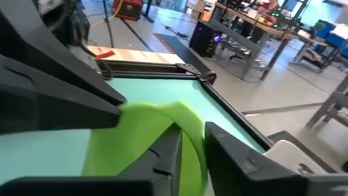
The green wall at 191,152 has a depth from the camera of 0.4 ft.
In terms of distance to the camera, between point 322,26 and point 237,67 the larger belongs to point 322,26.
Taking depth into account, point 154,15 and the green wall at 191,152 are 15.5 ft apart.
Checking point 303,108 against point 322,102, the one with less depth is point 303,108.
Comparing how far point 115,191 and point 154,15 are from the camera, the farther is point 154,15.
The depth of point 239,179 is 0.2 ft.
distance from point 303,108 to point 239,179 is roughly 11.7 ft
